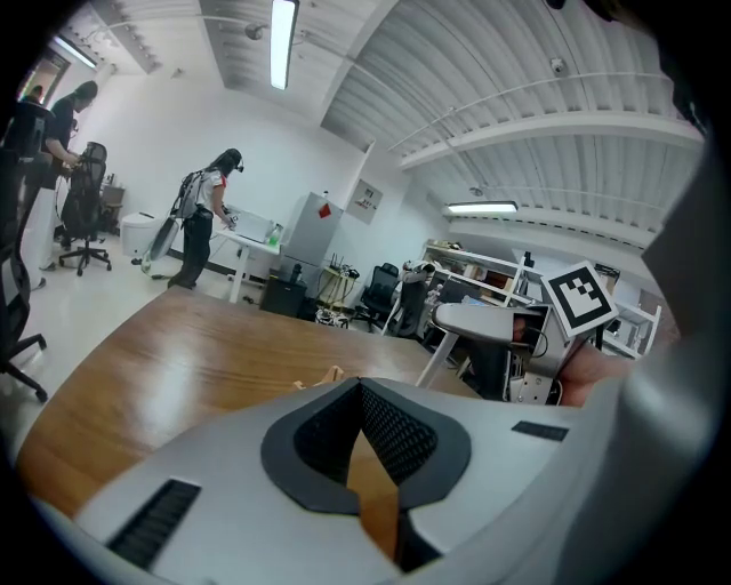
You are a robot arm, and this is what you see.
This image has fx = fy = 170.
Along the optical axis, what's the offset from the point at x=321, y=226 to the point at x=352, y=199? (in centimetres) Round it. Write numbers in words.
Forty-one centimetres.
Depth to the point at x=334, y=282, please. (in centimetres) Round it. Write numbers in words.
Two hundred sixty-three centimetres.
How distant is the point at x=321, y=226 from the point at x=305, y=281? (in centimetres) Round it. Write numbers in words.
Seventy-seven centimetres.
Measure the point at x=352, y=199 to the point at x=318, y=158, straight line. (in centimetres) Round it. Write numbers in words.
Eighty-seven centimetres.
